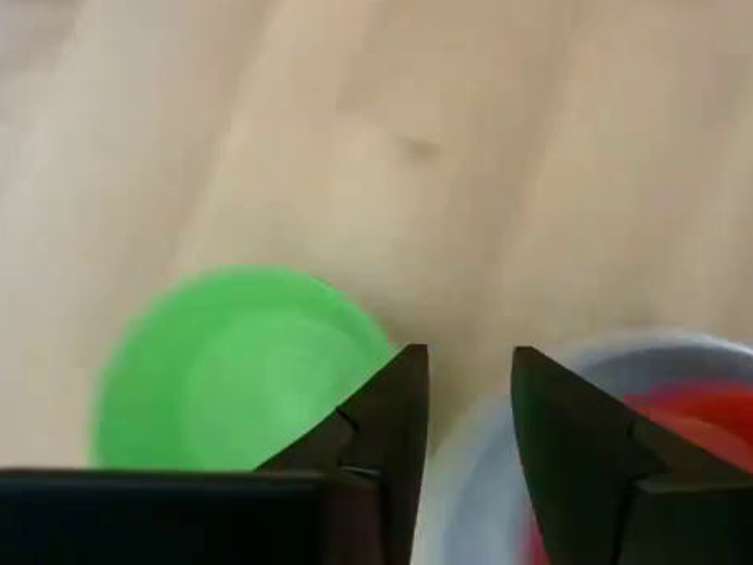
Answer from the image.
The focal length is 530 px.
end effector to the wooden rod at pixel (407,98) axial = can't see any wooden rod
the green bowl at pixel (226,369) L/R of the jaws = left
jaw tip to the white bowl at pixel (742,361) distance = 5.9 inches
